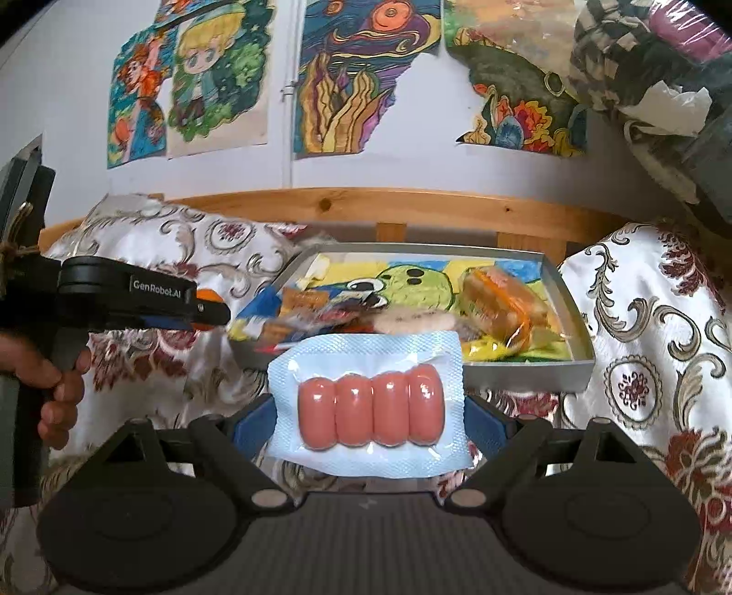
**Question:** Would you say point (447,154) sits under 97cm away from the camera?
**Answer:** yes

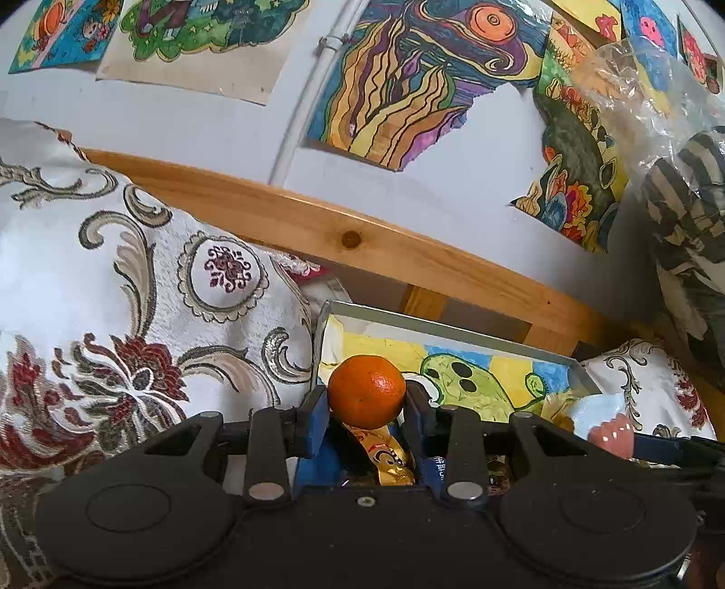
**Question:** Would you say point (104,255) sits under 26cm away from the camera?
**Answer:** yes

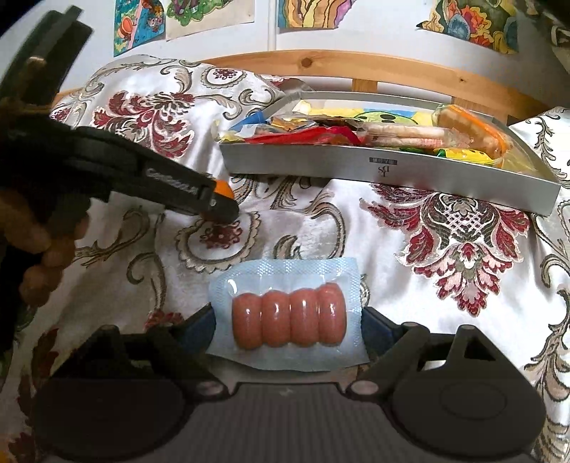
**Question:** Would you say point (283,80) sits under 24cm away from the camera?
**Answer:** no

